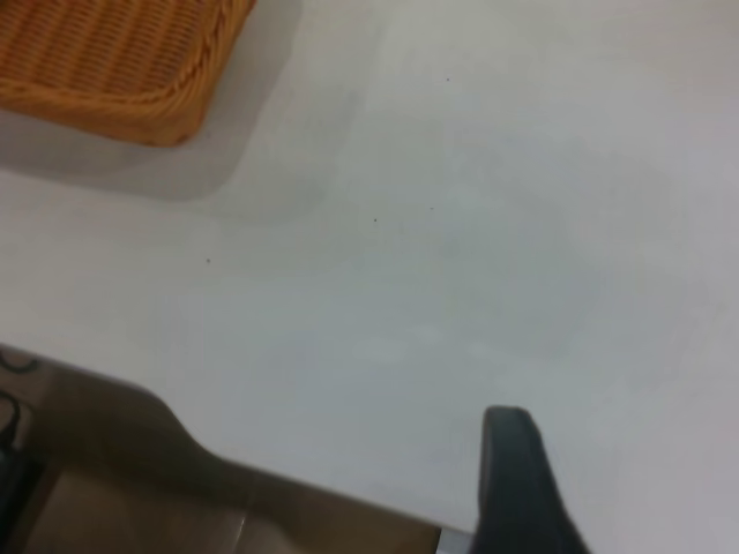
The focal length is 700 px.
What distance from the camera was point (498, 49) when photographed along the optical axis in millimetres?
509

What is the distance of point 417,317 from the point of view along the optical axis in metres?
0.435

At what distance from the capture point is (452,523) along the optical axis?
15.49 inches

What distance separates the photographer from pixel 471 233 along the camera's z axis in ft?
1.497

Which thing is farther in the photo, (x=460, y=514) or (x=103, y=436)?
(x=103, y=436)

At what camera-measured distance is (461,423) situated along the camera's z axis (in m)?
0.413

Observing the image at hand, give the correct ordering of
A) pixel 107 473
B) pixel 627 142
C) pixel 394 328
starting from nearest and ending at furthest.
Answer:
pixel 394 328
pixel 627 142
pixel 107 473

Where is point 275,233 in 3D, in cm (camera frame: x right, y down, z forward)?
(-5.6, -3.2, 45.1)

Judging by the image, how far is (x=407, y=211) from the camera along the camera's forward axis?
0.460m

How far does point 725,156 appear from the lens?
48.4cm

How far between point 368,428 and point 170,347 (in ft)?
0.420

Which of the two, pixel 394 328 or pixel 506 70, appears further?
pixel 506 70

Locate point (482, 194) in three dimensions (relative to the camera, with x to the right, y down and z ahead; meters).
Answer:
(0.079, -0.059, 0.467)

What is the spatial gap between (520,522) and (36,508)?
1159 millimetres

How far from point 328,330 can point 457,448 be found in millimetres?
103

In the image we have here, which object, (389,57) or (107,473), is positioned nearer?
(389,57)

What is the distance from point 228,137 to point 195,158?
0.026 metres

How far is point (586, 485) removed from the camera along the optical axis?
403 mm

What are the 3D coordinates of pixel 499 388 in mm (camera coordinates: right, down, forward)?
(81, 63, 421)

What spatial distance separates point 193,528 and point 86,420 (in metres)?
0.244

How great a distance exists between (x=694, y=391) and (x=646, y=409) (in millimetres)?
33

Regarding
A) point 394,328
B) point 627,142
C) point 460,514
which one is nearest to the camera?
point 460,514

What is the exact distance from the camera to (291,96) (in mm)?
488
